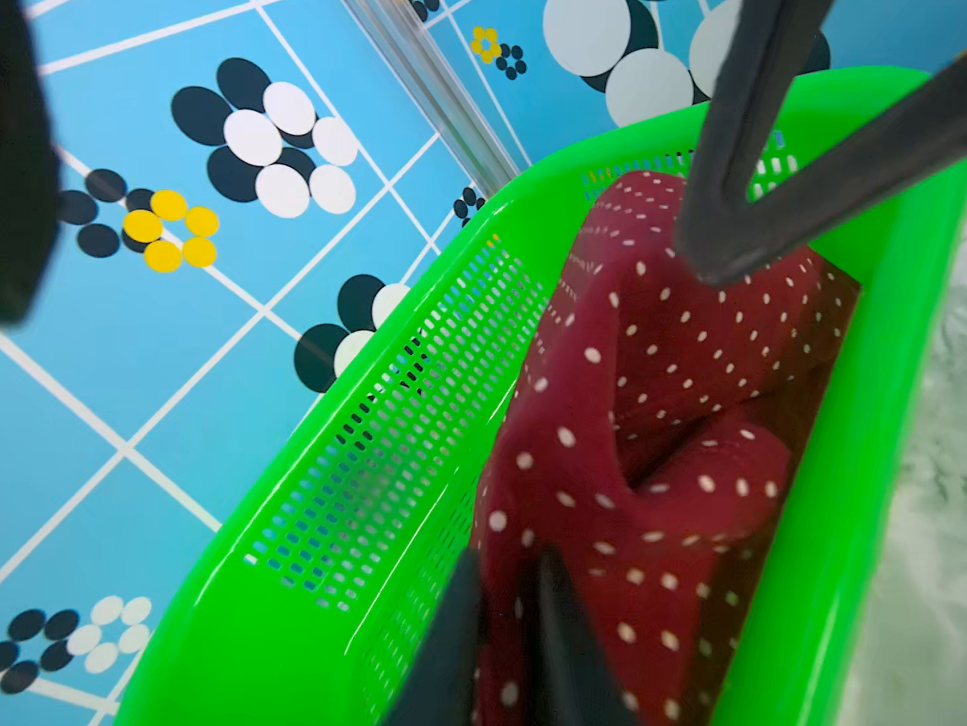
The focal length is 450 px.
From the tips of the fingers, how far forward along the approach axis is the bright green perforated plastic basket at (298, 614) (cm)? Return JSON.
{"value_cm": 9.3}
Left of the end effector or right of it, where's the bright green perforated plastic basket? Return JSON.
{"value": "left"}
